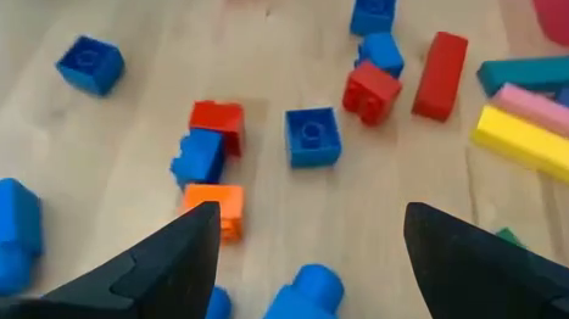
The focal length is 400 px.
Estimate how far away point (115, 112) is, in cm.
28.1
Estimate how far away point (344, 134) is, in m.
0.277
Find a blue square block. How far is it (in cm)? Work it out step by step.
Position in the image: (90, 67)
Edges: (69, 49), (116, 80)
Size in pixels = sqrt((116 - 69)**2 + (80 - 49)**2) = 56 px
True size ~ 3.8 cm
Depth = focal length * true size / size in pixels = 400 * 3.8 / 56 = 27.1 cm
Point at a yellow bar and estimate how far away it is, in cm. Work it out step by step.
Position in the image: (547, 152)
Edges: (525, 163), (540, 128)
Size in pixels = sqrt((540 - 525)**2 + (163 - 128)**2) = 38 px
True size ~ 2.6 cm
Depth = focal length * true size / size in pixels = 400 * 2.6 / 38 = 27.4 cm
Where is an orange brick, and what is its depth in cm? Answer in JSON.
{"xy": [230, 197], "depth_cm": 21.8}
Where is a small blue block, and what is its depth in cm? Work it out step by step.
Position in the image: (374, 3)
Edges: (353, 9), (394, 17)
Size in pixels = sqrt((394 - 353)**2 + (17 - 9)**2) = 42 px
True size ~ 3.2 cm
Depth = focal length * true size / size in pixels = 400 * 3.2 / 42 = 30.5 cm
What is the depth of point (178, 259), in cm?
7.5
